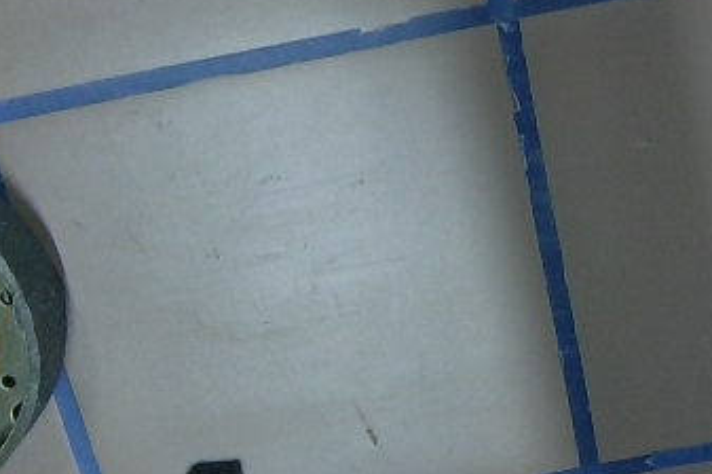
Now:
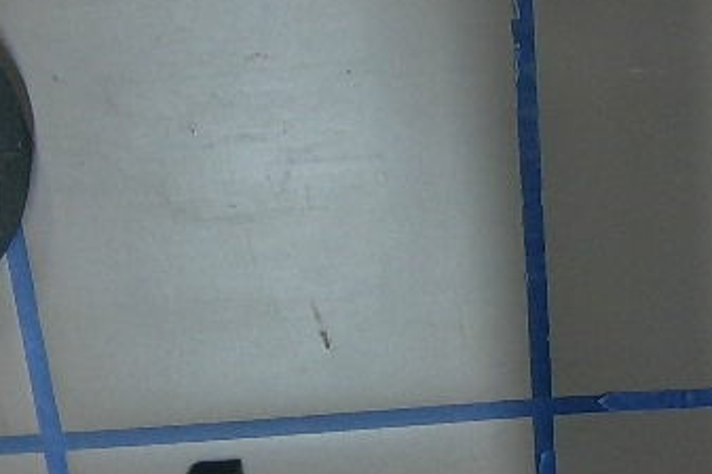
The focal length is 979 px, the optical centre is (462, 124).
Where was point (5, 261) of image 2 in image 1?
[53, 402]
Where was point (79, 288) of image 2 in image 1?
[128, 419]
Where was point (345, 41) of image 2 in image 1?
[354, 154]
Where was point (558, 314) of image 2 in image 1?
[595, 385]
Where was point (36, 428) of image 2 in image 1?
out of view
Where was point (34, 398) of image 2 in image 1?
out of view
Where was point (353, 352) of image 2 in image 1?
[400, 445]
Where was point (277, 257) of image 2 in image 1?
[315, 365]
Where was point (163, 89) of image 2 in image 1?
[184, 222]
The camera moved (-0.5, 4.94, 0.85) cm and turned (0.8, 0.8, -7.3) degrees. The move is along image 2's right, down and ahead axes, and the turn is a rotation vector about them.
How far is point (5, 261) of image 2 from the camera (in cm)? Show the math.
In image 1: (53, 402)
Lens distortion: small
Without the rotation = (53, 402) rotated by (-0.8, -0.8, 7.3) degrees = (2, 363)
Parallax in y = 363 - 261 = 102 px
Pixels from centre = 363 - 124 = 239 px
Depth = (focal length × move down - pixels from centre × move ahead) / parallax = (979 × 4.94 - 239 × 0.85) / 102 = (4836.26 - 203.15) / 102 = 4633.11 / 102 = 45.4 cm
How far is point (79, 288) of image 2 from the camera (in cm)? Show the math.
In image 1: (128, 419)
Lens distortion: small
Without the rotation = (128, 419) rotated by (-0.8, -0.8, 7.3) degrees = (75, 389)
Parallax in y = 389 - 288 = 101 px
Pixels from centre = 389 - 124 = 265 px
Depth = (focal length × move down - pixels from centre × move ahead) / parallax = (979 × 4.94 - 265 × 0.85) / 101 = (4836.26 - 225.25) / 101 = 4611.01 / 101 = 45.7 cm
